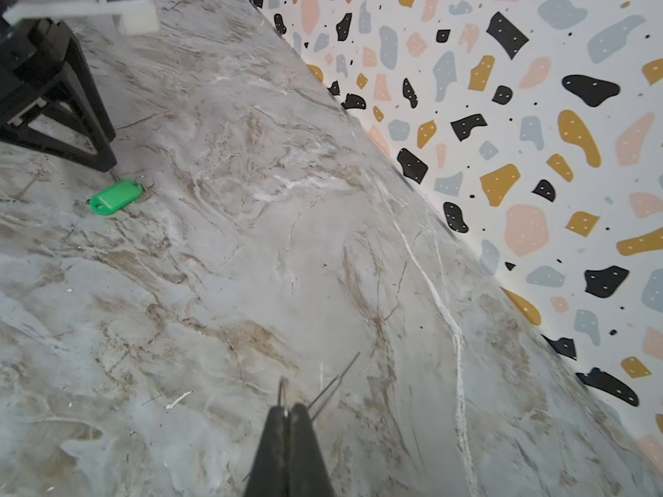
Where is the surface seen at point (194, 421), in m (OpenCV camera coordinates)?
(-0.094, 0.110, 0.231)

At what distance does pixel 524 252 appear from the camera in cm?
48.6

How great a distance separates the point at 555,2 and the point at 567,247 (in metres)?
0.257

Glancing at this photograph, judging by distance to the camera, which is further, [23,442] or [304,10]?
[304,10]

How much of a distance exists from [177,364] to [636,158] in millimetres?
475

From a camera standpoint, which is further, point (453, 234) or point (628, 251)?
point (453, 234)

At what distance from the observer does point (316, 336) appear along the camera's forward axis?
0.312 metres

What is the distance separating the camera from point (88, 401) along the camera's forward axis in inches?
8.16

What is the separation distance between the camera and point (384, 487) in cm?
27.0

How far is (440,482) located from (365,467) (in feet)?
0.215

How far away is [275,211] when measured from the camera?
374 mm

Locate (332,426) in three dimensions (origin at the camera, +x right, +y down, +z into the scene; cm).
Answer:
(-0.2, 12.7, 27.6)

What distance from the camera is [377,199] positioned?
0.472 metres

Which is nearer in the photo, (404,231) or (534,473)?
(534,473)

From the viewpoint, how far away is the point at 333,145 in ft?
1.636

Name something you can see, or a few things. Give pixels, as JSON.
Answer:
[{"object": "keyring", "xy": [335, 381]}]

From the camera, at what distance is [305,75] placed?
58.7 centimetres

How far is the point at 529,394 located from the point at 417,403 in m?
0.145
